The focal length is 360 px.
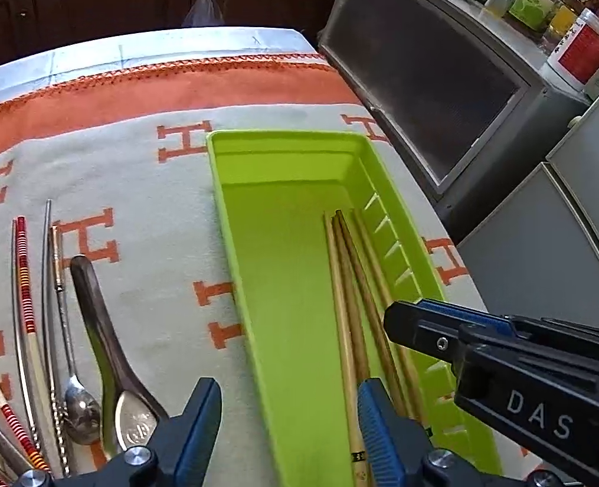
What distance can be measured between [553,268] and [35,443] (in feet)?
2.18

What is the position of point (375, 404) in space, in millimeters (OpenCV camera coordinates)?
(23, 47, 99)

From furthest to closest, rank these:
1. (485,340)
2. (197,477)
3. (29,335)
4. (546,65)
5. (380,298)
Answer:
(546,65) → (380,298) → (29,335) → (485,340) → (197,477)

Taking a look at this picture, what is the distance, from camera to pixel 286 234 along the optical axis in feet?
0.82

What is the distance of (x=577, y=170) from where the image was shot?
16.86 inches

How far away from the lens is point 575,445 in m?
0.05

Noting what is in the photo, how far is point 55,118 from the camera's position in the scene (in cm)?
26.3

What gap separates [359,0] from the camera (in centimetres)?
73.9

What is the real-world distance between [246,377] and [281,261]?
0.08m

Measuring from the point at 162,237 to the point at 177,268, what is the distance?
0.03 m

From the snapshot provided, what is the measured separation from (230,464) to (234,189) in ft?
0.60

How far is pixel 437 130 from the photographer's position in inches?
25.89

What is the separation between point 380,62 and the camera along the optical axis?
0.74 metres

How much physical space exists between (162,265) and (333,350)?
11.8cm

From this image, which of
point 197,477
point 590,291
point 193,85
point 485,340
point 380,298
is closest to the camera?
point 197,477

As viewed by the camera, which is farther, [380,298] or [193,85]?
[193,85]

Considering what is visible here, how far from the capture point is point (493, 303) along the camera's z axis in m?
0.61

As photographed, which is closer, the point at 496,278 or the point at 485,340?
the point at 485,340

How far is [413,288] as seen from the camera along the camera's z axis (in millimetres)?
219

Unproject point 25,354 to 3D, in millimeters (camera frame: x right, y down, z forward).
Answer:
(-161, 58, 160)

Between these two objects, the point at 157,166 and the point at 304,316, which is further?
the point at 157,166

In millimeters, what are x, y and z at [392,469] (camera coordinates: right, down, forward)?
(23, 53, 72)

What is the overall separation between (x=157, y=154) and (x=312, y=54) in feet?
0.86
